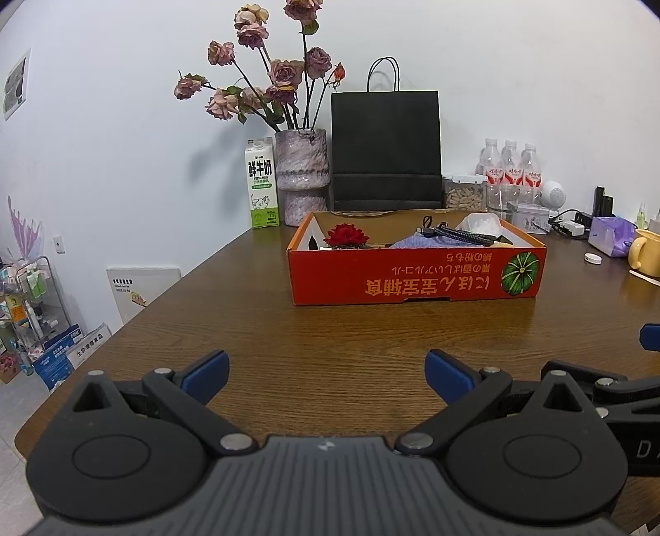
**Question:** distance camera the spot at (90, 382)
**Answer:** 2.8 inches.

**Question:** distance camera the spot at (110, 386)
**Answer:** 2.8 inches.

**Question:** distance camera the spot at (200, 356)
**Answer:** 11.4 inches.

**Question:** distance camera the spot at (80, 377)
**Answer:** 9.4 inches.

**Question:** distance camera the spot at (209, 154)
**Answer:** 32.9 inches.

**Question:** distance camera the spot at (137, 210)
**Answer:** 37.4 inches.

